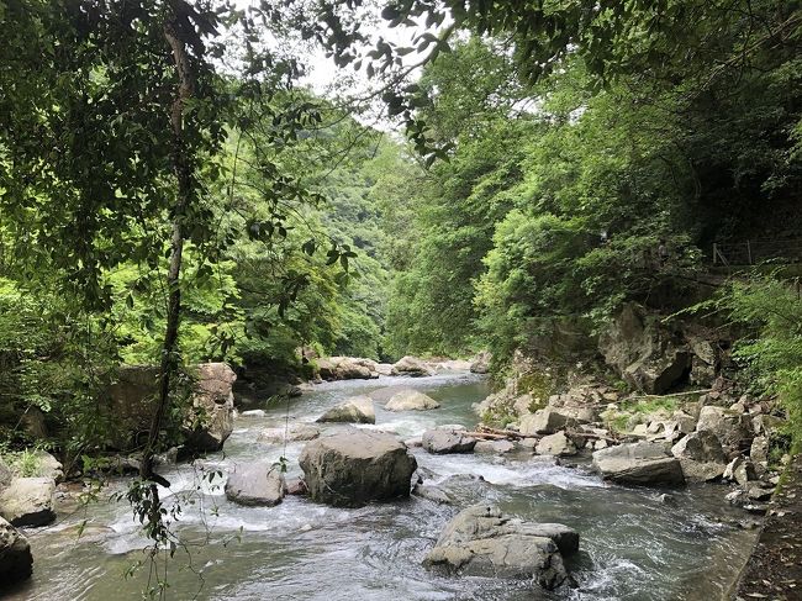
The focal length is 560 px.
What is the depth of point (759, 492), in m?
7.570
